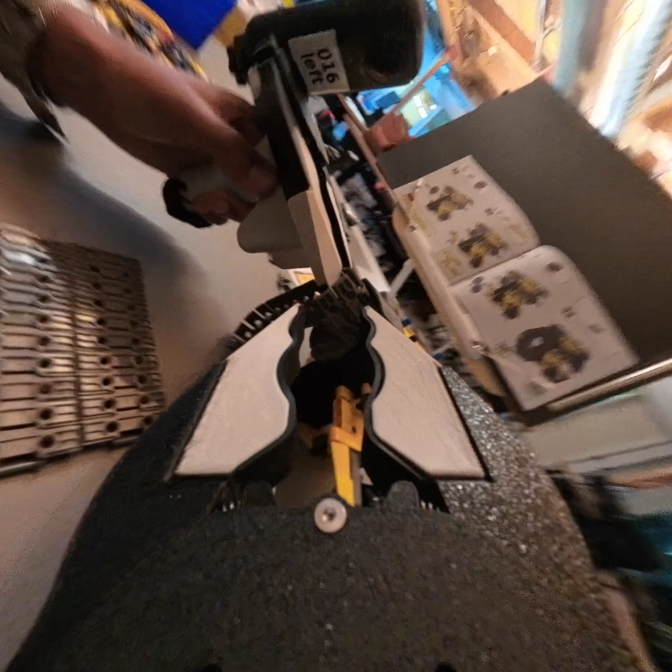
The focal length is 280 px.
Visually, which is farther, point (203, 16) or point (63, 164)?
point (203, 16)

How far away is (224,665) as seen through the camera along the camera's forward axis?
37 millimetres

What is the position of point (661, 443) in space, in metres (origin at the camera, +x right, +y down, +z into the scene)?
(5.560, 1.843, 4.813)

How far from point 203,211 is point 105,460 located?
6.53 inches

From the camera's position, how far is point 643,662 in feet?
4.149

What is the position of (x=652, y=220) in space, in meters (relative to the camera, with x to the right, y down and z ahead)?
(0.389, -0.142, 0.347)

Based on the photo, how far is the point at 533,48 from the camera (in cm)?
400.8

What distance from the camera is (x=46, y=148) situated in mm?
190

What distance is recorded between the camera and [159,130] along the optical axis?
16.4cm

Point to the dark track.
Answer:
[261, 316]

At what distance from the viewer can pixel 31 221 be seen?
16.2 cm

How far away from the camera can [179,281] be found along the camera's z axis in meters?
0.222

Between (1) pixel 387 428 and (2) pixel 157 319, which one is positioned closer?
(1) pixel 387 428

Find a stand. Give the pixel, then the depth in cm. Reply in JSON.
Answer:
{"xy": [560, 154], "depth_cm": 39.9}

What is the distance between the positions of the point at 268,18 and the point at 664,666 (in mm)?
2696

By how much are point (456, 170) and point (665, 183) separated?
5305 mm

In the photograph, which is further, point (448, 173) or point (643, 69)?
point (643, 69)

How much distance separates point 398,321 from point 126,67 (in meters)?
0.207

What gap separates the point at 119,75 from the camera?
0.154 m
